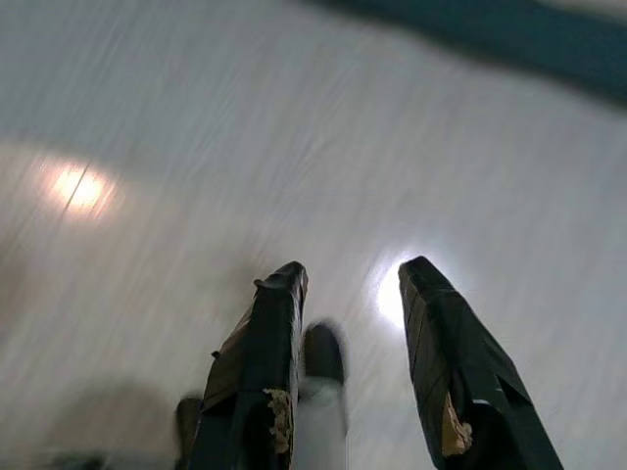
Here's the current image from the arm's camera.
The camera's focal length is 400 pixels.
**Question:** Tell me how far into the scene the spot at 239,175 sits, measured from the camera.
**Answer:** The range from the camera to the spot at 239,175 is 70.9 cm.

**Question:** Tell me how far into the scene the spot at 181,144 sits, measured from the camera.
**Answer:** The range from the camera to the spot at 181,144 is 73.1 cm.

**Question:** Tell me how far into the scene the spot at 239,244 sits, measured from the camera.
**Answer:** The range from the camera to the spot at 239,244 is 69.2 cm.

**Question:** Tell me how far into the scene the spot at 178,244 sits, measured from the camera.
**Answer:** The range from the camera to the spot at 178,244 is 70.7 cm.

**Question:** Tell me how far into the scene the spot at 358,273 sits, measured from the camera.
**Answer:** The range from the camera to the spot at 358,273 is 66.7 cm.

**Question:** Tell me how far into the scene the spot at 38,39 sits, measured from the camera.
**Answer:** The range from the camera to the spot at 38,39 is 84.8 cm.

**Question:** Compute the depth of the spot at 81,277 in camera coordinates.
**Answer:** From the viewpoint of this photo, the spot at 81,277 is 72.1 cm away.

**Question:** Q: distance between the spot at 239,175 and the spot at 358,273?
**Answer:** Taking depth into account, the spot at 239,175 and the spot at 358,273 are 26.9 cm apart.

